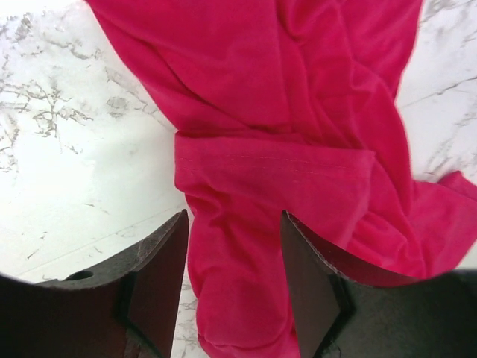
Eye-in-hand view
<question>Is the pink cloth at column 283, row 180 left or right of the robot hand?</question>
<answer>right</answer>
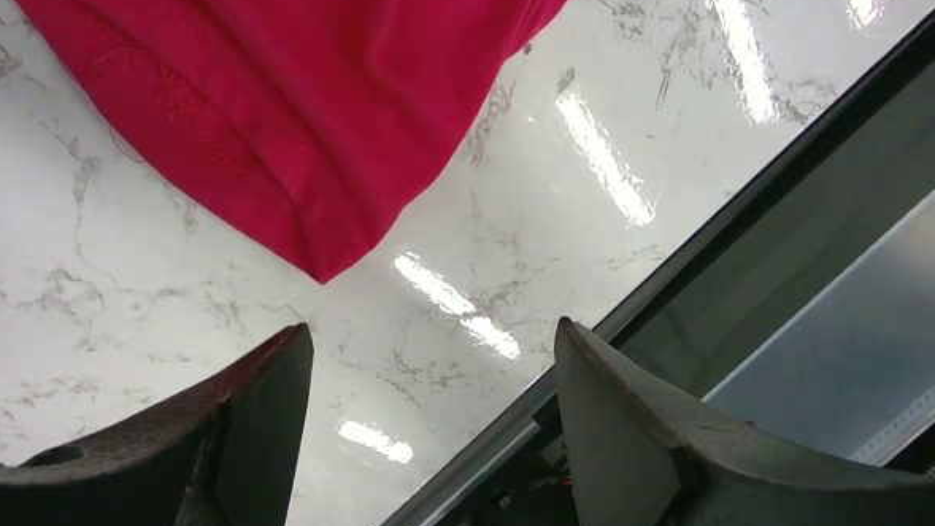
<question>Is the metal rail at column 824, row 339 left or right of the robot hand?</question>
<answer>right</answer>
